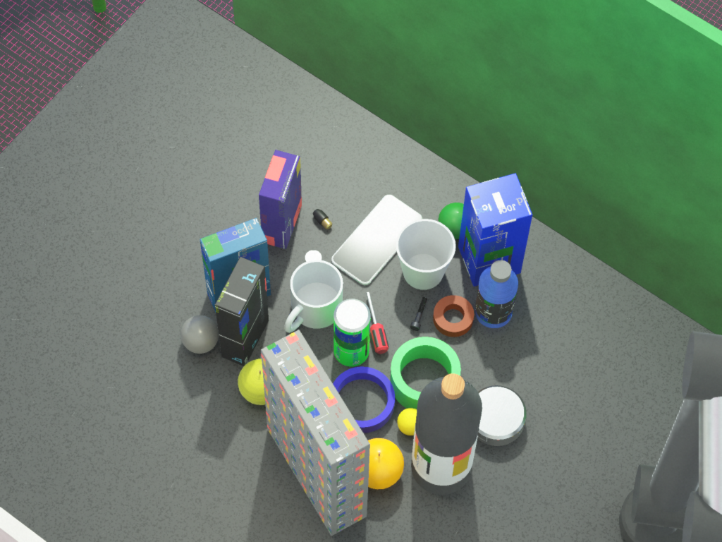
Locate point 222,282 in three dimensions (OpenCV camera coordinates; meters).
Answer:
(-0.203, 0.017, 2.798)

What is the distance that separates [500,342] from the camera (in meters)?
2.876

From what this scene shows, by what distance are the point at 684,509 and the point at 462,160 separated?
37.87 inches

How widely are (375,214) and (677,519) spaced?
68.3 cm

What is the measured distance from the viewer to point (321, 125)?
3.037 meters

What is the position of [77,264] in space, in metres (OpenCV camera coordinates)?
(-0.433, -0.010, 2.924)

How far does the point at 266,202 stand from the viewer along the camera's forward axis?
2819 mm

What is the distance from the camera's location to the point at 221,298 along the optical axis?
106.13 inches

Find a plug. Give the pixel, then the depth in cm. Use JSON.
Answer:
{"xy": [322, 219], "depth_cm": 294.4}

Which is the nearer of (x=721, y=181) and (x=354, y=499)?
(x=354, y=499)

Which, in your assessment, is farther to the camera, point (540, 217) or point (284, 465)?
point (540, 217)

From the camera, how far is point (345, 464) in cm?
250.3

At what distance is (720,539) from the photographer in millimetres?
2264

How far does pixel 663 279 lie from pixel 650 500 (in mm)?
704

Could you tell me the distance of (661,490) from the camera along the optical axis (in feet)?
8.441

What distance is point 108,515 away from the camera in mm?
2749

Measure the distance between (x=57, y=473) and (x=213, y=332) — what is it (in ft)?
1.002

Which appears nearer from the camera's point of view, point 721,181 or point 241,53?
point 721,181
